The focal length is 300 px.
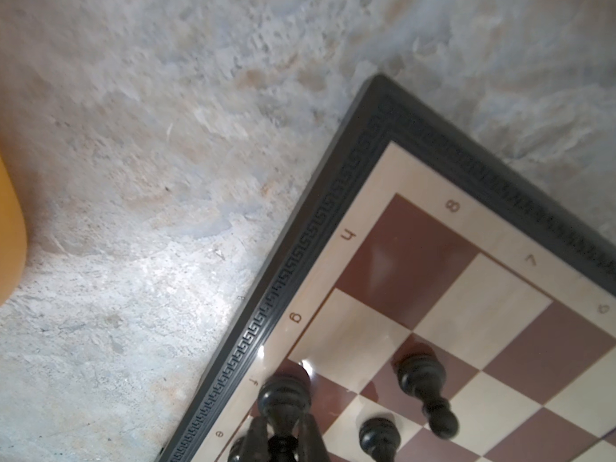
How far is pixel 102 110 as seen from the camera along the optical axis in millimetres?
92

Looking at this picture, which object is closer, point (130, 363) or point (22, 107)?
point (22, 107)

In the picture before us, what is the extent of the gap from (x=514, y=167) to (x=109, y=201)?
135 mm

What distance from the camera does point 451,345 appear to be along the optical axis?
0.343 feet

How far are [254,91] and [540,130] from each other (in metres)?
0.088

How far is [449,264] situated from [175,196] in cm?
9.1

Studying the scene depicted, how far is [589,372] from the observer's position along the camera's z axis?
11.0 cm

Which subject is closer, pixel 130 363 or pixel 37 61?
pixel 37 61

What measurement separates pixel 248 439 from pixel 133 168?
0.087m

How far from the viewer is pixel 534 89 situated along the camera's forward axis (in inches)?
3.85

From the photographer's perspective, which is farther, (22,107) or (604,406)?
(604,406)

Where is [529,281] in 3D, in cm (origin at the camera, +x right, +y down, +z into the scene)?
(6.8, 1.6, 9.8)

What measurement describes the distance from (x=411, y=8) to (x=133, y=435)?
19.4 cm

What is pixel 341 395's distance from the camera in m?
0.110

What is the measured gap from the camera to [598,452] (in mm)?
123

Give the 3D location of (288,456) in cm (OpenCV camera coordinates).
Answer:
(-0.6, 6.3, 8.3)

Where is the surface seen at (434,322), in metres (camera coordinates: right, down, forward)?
(0.042, 0.029, 0.102)

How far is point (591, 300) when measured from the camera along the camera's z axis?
0.101m

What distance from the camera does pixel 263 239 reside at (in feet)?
0.351

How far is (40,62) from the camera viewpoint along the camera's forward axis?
3.43 inches

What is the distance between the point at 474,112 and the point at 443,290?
51mm
